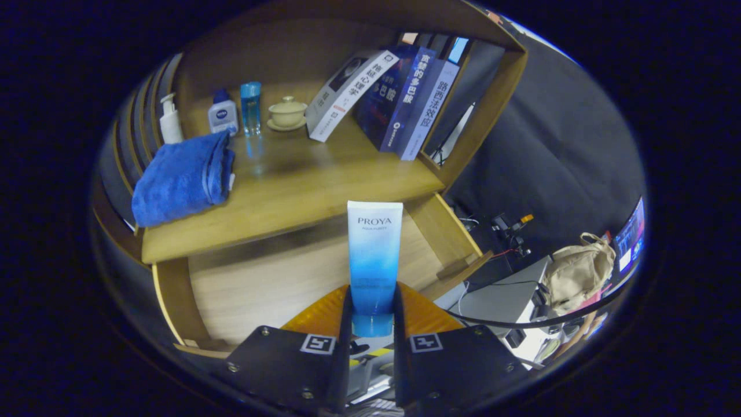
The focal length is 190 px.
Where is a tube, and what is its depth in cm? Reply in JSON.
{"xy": [374, 218], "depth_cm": 11.9}
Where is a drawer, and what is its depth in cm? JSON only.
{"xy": [240, 287], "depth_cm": 23.7}
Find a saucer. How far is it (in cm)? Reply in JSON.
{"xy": [271, 125], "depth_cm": 31.0}
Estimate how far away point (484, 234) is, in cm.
91.6
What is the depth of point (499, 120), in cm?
73.8
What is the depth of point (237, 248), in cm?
27.4
